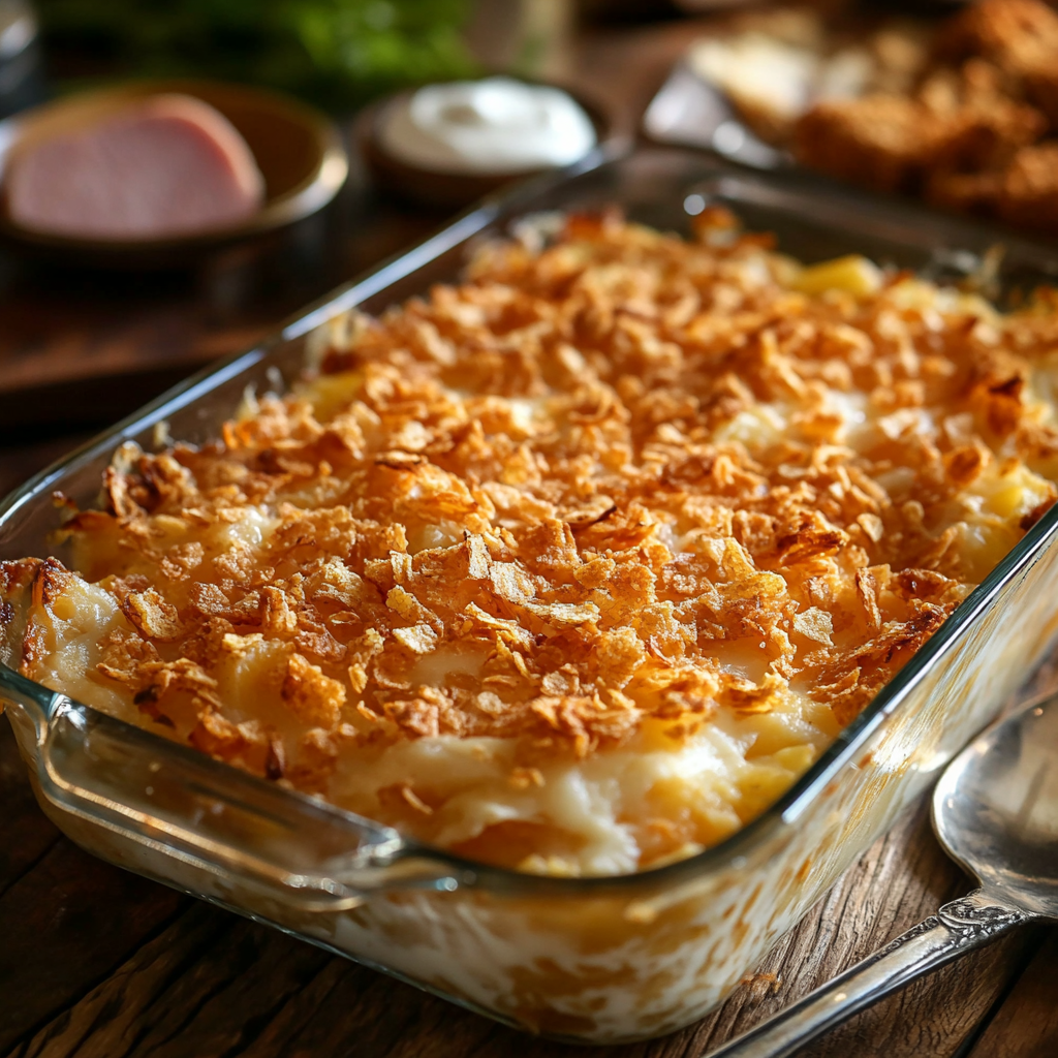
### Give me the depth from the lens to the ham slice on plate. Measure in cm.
87.8

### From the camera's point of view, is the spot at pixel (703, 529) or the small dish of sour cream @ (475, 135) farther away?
small dish of sour cream @ (475, 135)

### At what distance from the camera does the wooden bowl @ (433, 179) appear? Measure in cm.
89.9

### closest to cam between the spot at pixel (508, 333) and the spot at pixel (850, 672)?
spot at pixel (850, 672)

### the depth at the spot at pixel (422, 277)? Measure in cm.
77.8

